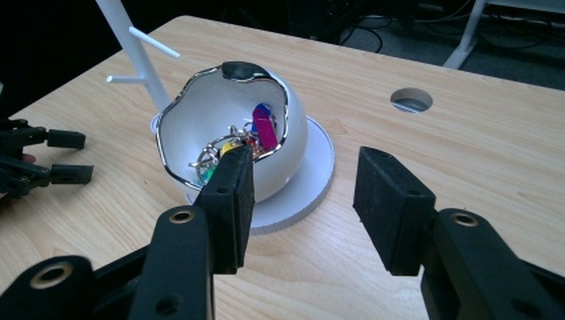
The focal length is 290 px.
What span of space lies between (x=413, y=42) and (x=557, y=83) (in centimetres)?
65.8

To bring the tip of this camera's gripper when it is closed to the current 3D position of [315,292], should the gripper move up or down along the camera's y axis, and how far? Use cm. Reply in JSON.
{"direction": "down", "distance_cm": 10.1}

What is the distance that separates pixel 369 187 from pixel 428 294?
0.114 ft

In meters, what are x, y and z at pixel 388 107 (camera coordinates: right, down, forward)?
(0.132, -0.065, 0.359)

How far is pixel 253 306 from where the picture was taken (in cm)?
23.4

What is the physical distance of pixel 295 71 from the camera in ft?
1.445

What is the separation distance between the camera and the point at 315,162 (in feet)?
0.991

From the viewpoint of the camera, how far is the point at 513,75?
131.2 centimetres

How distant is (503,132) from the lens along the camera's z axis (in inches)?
12.15

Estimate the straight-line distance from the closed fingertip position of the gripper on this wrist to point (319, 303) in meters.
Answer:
0.159

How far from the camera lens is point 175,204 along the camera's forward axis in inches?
12.23

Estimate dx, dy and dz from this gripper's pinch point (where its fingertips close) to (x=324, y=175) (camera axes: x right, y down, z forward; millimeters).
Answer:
(34, 9, 177)

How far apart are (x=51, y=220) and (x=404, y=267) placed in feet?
1.252

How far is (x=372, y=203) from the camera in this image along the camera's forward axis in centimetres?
9.3

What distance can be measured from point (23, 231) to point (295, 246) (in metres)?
0.303

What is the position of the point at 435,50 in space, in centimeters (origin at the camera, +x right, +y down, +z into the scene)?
(80.3, -57.6, 151.0)

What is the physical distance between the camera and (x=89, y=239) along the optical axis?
29.8 centimetres

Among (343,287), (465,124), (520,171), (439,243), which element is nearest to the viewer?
(439,243)

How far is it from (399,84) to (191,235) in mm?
385

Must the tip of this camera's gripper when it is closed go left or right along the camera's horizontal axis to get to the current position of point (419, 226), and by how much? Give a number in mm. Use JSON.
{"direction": "right", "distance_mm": 27}

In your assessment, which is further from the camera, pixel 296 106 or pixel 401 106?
pixel 401 106

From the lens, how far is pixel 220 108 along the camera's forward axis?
315mm

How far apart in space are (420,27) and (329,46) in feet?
4.963

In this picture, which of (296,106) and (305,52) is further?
(305,52)

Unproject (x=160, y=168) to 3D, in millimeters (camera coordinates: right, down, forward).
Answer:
(-147, 11, 350)

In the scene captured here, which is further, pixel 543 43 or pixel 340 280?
pixel 543 43

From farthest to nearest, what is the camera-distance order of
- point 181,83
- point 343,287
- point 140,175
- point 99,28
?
point 99,28, point 181,83, point 140,175, point 343,287
